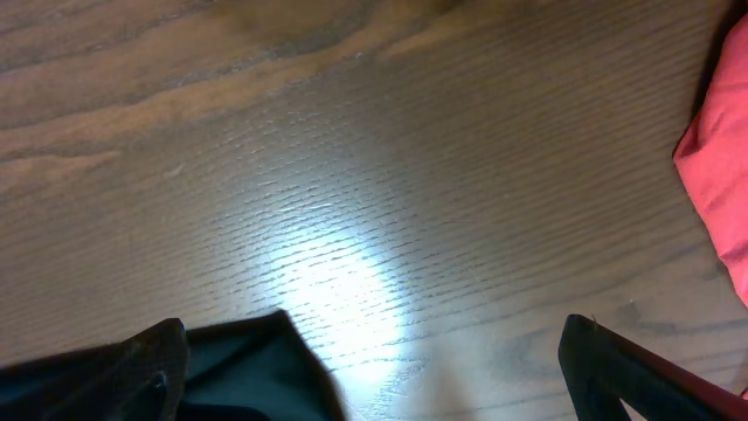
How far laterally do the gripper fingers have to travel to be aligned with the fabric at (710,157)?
right: 17.6 cm
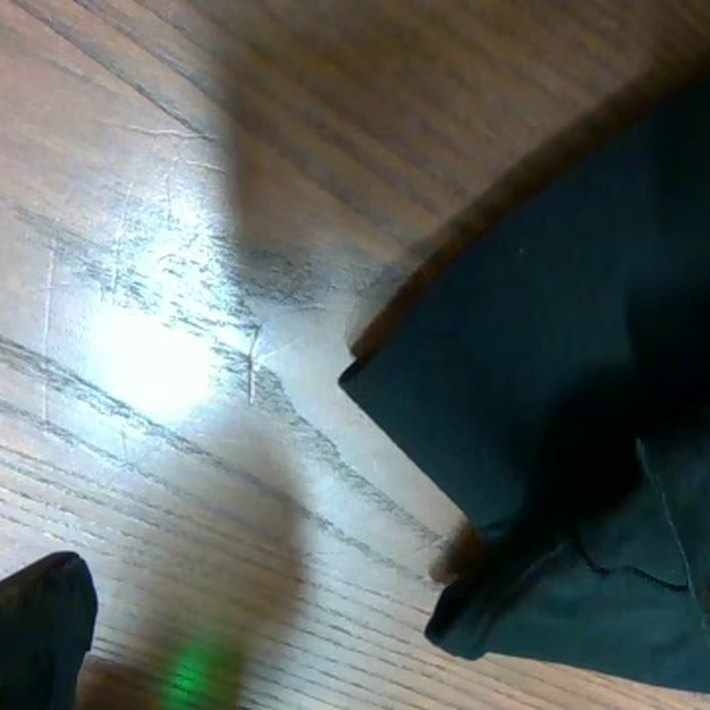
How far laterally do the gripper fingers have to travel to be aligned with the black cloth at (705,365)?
right: 8.4 cm
